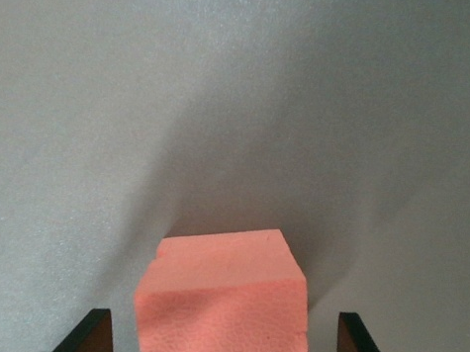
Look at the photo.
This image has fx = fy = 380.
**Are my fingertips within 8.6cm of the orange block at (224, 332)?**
Yes

